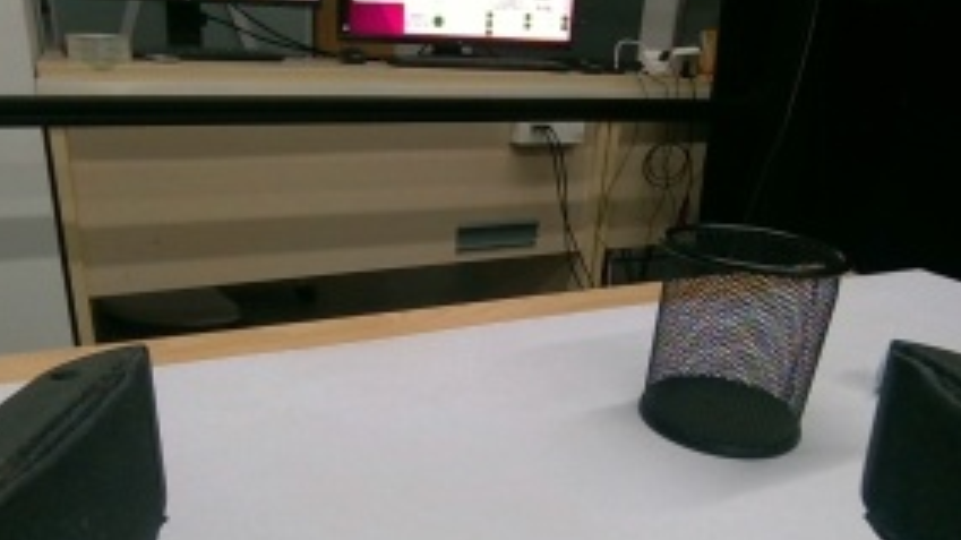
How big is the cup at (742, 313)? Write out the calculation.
Real span ≈ 12.4 cm
Edge pixels: (715, 454), (760, 227)
Span in pixels = sqrt((760 - 715)^2 + (454 - 227)^2) = 231 px
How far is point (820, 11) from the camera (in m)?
1.390
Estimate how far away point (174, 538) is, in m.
0.283
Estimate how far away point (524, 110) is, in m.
1.258
